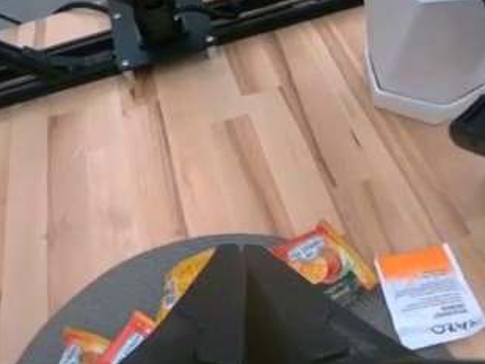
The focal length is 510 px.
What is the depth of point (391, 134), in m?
0.50
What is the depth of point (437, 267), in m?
0.40
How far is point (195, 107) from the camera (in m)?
0.58
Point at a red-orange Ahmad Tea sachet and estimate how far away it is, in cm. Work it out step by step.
Position in the image: (317, 253)
Edges: (300, 236), (356, 293)
Apparent span = sqrt((356 - 300)^2 + (293 - 236)^2) = 80 px
True span: about 6.5 cm
Distance = focal length * true span / apparent span = 510 * 6.5 / 80 = 41.4 cm
